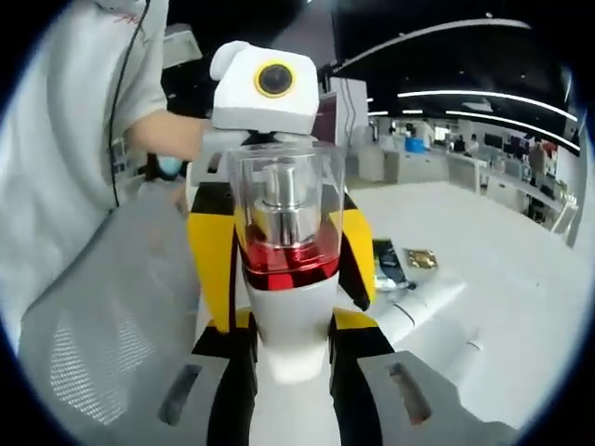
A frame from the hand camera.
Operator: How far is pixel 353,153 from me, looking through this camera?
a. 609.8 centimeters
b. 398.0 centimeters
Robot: b. 398.0 centimeters
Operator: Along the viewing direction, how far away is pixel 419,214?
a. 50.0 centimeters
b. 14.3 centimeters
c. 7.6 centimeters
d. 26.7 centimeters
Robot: a. 50.0 centimeters
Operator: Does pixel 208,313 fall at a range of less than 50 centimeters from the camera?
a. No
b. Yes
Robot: b. Yes
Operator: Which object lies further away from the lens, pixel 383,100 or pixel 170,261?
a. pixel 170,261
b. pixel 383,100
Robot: b. pixel 383,100
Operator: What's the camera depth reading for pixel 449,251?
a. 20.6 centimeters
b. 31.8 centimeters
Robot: b. 31.8 centimeters
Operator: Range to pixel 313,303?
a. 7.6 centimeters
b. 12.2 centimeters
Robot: a. 7.6 centimeters
